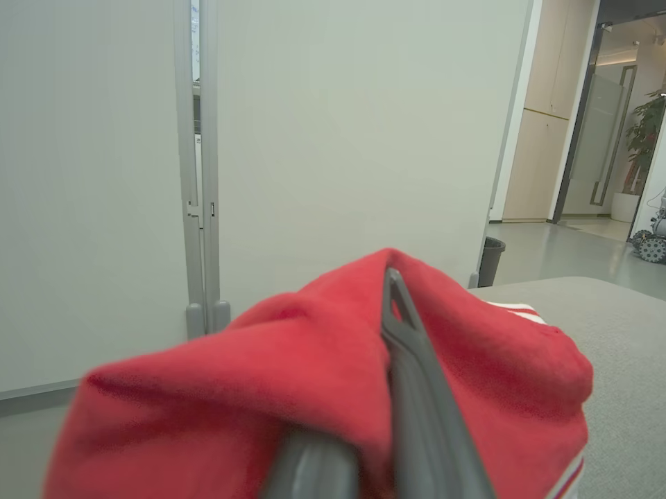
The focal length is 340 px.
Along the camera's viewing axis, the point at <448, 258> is 48.3 inches out.
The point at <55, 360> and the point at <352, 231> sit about 31.1 inches from each other.
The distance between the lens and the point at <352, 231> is 40.6 inches.
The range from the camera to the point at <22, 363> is 30.7 inches.
